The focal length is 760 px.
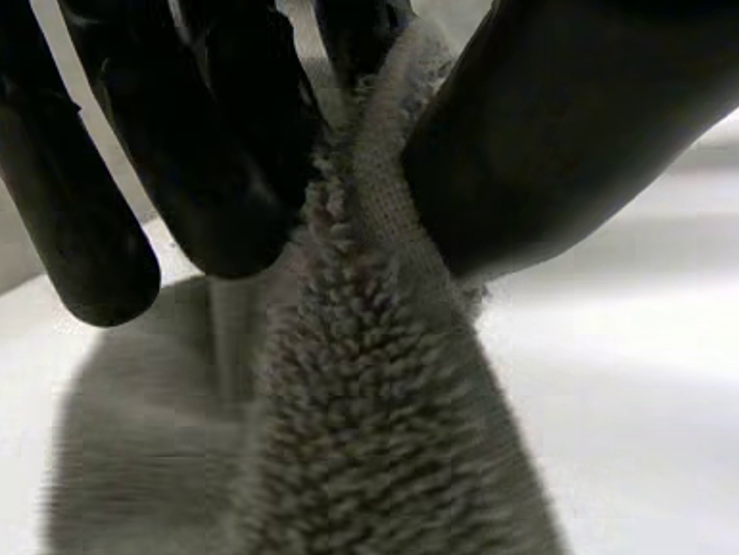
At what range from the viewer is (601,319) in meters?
0.401

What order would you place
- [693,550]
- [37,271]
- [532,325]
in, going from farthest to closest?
[37,271] > [532,325] > [693,550]

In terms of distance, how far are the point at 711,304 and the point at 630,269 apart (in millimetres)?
61

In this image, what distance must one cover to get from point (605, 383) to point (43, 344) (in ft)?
1.454

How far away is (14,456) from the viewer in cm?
44.8

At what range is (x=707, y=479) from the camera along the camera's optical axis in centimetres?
28.4

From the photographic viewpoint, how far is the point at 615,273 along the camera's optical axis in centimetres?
44.3

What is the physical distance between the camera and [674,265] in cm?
43.3

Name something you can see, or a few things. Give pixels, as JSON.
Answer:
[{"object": "towel", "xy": [367, 496]}]

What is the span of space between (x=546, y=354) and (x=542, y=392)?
0.032 meters

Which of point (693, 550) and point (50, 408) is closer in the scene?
point (693, 550)

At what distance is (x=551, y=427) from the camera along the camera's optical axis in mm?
333

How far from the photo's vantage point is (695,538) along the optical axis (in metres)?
0.260

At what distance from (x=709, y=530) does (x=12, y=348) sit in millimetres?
530

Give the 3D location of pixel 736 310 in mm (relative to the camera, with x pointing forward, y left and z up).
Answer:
(378, -180, -16)

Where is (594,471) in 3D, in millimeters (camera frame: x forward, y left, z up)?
(302, -89, -78)

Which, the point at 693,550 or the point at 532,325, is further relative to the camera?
the point at 532,325

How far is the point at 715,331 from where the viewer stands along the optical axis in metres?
0.368
